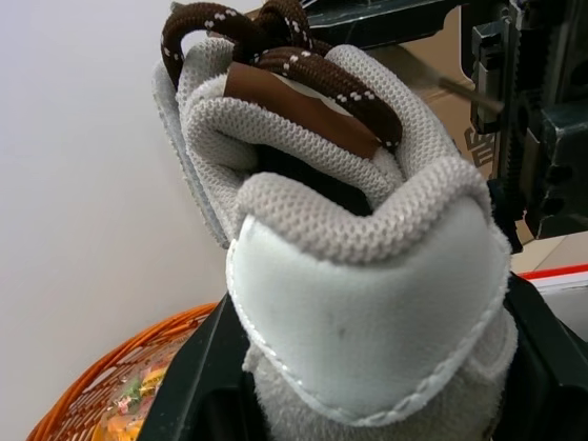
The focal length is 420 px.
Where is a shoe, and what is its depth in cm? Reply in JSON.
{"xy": [368, 255], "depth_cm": 5.4}
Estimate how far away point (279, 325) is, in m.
0.058
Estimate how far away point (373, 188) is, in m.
0.068
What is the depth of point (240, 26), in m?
0.075
